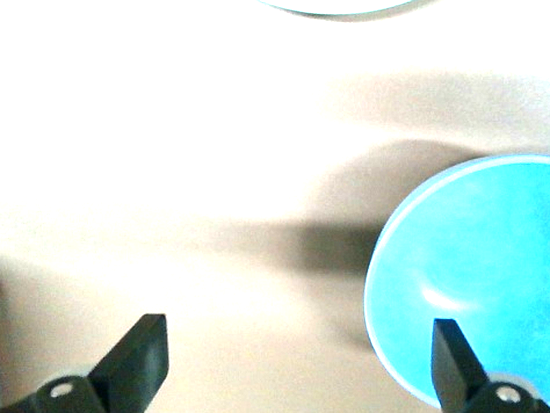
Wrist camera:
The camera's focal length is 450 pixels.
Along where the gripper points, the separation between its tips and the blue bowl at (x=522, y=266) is 9.4 centimeters.
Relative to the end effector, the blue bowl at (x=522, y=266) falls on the right.
